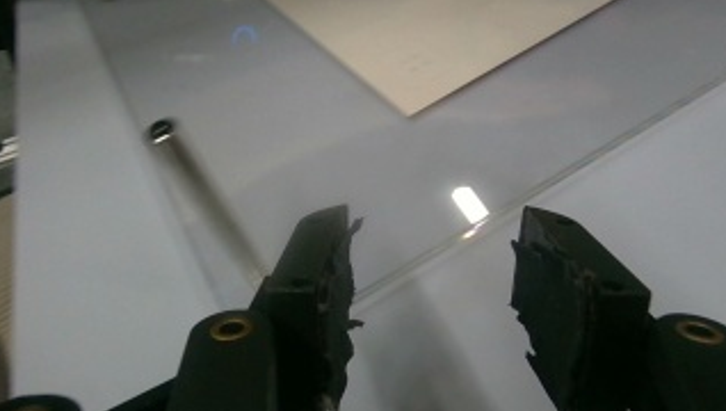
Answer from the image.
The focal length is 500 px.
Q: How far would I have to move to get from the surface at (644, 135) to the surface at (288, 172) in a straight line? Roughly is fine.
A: 125 mm.
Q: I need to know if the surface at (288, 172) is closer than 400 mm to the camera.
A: Yes.
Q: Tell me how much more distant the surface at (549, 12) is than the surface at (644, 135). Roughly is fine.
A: 48 mm.
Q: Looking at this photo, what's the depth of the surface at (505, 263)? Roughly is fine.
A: 145 mm.
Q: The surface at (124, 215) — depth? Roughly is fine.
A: 179 mm.
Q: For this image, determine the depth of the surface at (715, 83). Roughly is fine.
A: 178 mm.
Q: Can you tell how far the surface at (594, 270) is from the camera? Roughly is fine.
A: 74 mm.
